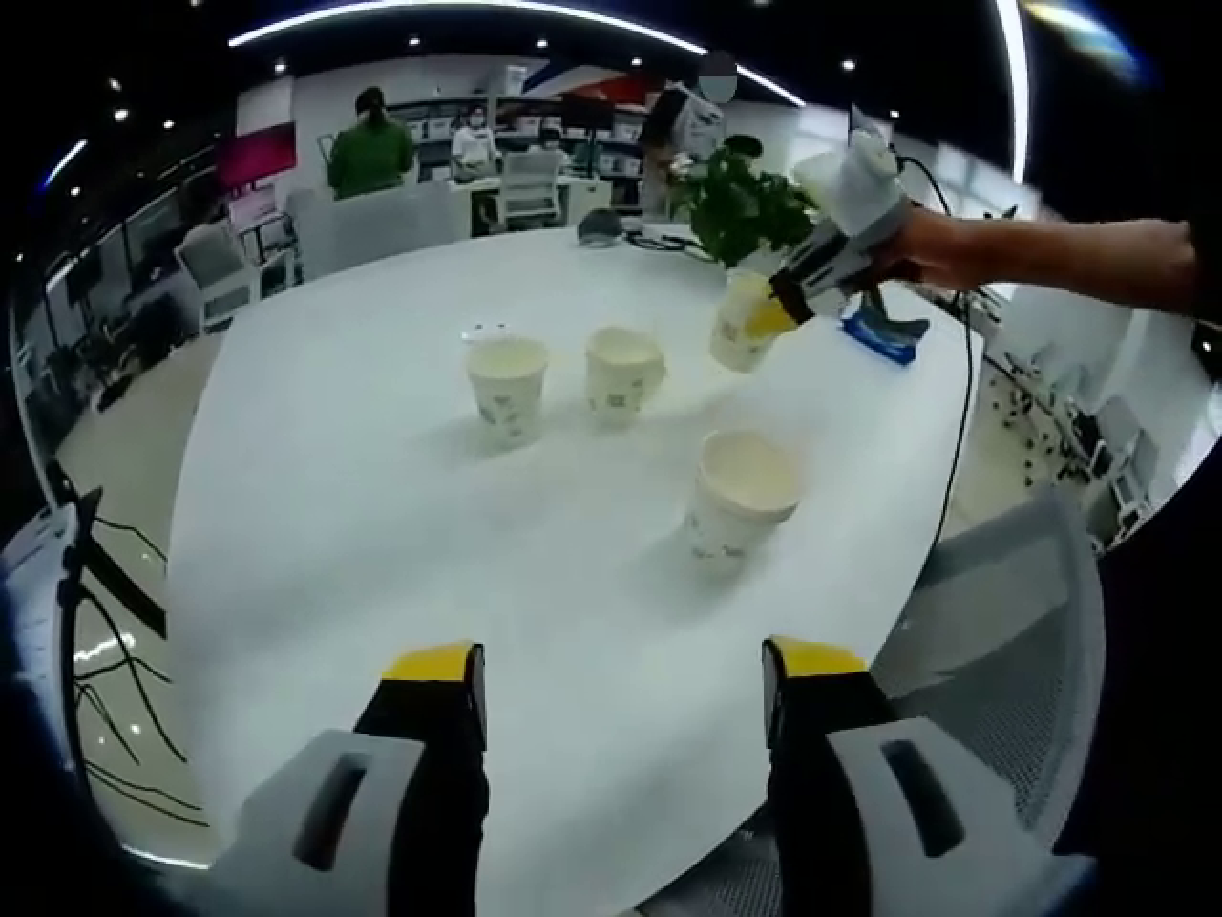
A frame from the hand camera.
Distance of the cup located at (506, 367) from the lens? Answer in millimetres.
around 336 mm
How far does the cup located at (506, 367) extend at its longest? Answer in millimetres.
around 104 mm
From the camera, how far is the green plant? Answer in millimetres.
around 660 mm
